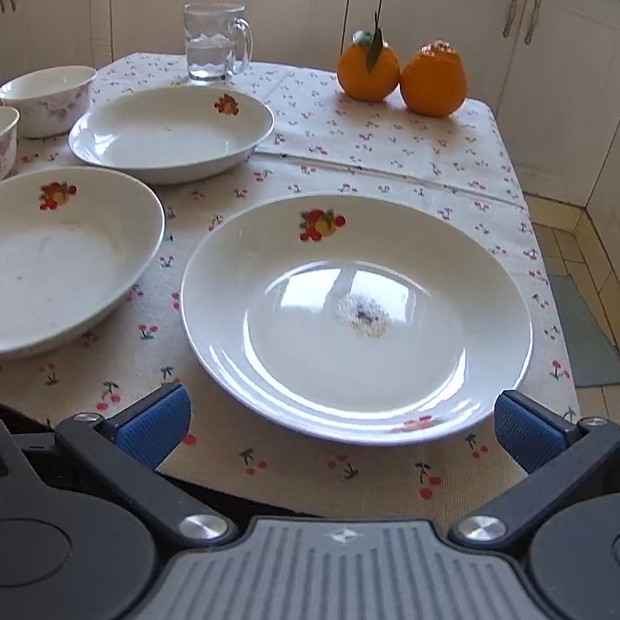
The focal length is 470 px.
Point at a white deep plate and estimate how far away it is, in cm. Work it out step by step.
Pixel: (382, 328)
Opposite edges: (180, 298), (531, 340)
Size in pixels = √((531 - 180)² + (340 - 298)²) = 354 px
Physical size ≈ 17.7 cm
Depth = focal length · physical size / size in pixels = 470 · 17.7 / 354 = 23.5 cm
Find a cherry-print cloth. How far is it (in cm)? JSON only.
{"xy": [449, 167], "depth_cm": 45.1}
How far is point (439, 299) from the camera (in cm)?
28.0
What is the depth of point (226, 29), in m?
0.516
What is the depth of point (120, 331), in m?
0.237
